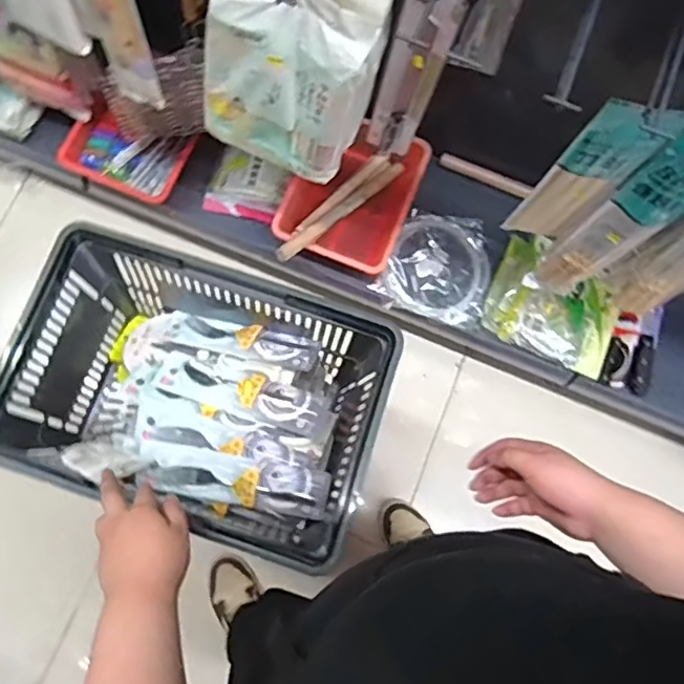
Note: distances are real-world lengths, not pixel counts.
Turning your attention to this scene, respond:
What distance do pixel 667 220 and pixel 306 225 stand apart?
72.9cm

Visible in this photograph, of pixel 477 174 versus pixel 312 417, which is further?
pixel 477 174

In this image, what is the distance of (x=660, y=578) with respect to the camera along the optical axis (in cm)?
53.1

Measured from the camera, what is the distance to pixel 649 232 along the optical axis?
948 millimetres

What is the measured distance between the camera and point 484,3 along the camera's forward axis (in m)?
0.98

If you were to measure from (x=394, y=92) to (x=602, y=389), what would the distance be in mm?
830

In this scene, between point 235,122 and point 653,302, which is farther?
point 653,302

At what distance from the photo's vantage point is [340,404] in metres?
1.00

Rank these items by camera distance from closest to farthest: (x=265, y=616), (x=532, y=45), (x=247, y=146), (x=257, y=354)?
1. (x=257, y=354)
2. (x=247, y=146)
3. (x=265, y=616)
4. (x=532, y=45)

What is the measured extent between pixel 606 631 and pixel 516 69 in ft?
4.24

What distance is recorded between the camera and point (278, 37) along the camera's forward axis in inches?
31.24

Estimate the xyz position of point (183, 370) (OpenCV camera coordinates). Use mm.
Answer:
(-228, 41, 863)

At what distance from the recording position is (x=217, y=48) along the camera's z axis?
84.6 centimetres

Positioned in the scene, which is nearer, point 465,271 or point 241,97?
point 241,97

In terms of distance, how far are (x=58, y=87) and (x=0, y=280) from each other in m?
0.54

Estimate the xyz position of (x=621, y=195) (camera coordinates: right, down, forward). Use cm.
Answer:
(39.7, -21.0, 90.0)

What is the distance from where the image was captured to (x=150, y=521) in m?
0.57

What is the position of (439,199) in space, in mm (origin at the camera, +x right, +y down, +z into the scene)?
(227, -338, 1464)

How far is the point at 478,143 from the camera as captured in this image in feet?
4.85

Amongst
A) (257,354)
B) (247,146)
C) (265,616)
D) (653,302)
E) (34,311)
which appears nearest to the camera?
(34,311)

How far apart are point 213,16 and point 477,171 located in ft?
2.77

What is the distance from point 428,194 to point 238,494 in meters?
0.93

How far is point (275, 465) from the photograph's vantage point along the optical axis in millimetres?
804
